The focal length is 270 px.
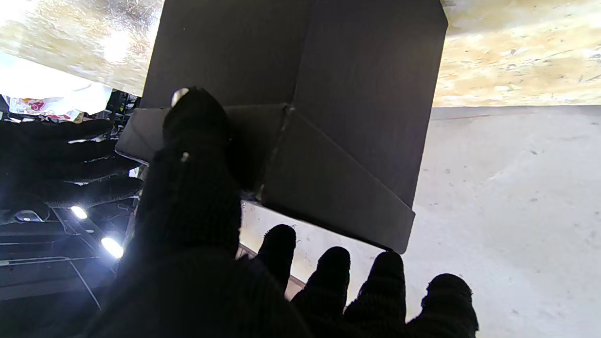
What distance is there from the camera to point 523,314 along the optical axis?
0.27 m

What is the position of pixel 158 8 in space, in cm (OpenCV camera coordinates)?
(-14.1, -15.9, 26.1)

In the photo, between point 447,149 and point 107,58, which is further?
point 107,58

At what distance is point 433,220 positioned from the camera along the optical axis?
35.0cm

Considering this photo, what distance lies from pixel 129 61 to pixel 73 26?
9.5 centimetres

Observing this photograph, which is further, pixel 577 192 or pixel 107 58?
pixel 107 58

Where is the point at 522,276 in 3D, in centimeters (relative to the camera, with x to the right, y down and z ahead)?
(23.6, 11.5, 28.1)

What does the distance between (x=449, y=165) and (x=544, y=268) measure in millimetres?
146

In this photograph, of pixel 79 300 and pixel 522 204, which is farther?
pixel 79 300

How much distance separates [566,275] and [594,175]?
0.344ft

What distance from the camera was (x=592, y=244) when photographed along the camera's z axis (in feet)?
0.84

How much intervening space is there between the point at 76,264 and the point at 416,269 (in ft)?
15.55

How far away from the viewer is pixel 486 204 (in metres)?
0.32

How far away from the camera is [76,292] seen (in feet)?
10.68

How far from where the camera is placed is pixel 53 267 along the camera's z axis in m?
3.36

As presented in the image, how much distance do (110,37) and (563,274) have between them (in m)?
0.60

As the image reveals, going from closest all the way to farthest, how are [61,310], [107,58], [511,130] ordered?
[511,130]
[107,58]
[61,310]

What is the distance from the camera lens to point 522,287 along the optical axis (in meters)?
0.28

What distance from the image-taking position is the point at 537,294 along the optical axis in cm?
27.1

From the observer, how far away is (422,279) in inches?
13.34

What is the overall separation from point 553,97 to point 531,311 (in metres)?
0.22

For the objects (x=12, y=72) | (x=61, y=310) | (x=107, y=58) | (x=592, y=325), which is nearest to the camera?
(x=592, y=325)

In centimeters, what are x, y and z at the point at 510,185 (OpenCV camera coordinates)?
(24.2, 1.9, 30.7)
